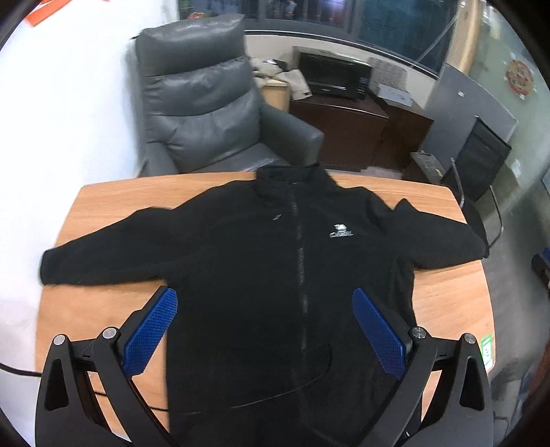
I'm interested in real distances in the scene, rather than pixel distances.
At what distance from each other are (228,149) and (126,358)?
1157mm

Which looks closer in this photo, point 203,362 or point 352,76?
point 203,362

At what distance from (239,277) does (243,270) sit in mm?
17

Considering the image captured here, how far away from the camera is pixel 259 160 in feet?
3.67

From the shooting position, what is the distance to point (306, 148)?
0.93m

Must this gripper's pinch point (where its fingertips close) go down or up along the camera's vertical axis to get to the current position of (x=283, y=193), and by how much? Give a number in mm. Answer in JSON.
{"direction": "up", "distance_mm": 115}

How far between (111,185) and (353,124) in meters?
1.52

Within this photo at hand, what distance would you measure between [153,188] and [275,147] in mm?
762

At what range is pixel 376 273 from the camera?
15.87 inches

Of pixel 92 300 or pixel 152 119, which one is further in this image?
pixel 152 119

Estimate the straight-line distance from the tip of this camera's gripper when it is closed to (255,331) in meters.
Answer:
0.26

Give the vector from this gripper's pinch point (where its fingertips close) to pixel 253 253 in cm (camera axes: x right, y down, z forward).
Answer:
(-2.6, 2.3, 30.3)

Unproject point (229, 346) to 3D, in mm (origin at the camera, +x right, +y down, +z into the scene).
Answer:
(-65, 214, 326)

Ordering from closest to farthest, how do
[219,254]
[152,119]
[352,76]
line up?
[219,254]
[152,119]
[352,76]

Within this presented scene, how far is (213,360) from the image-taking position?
309 millimetres

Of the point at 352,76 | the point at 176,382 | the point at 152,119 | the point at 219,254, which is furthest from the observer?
the point at 352,76

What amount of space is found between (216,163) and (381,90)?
4.675 feet

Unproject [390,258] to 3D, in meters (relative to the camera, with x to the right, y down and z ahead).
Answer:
(0.279, 0.074, 0.412)

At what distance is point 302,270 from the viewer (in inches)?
16.14

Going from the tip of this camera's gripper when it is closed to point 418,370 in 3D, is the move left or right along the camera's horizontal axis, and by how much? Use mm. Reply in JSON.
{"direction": "right", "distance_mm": 53}

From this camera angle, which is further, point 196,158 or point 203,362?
point 196,158

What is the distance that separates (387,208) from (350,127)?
1143mm

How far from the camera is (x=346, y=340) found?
328mm

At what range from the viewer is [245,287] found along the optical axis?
390mm

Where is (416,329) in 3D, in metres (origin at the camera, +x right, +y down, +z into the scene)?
(0.065, 0.045, 0.066)

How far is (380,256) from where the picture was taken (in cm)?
41.4

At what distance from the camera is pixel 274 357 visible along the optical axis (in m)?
0.32
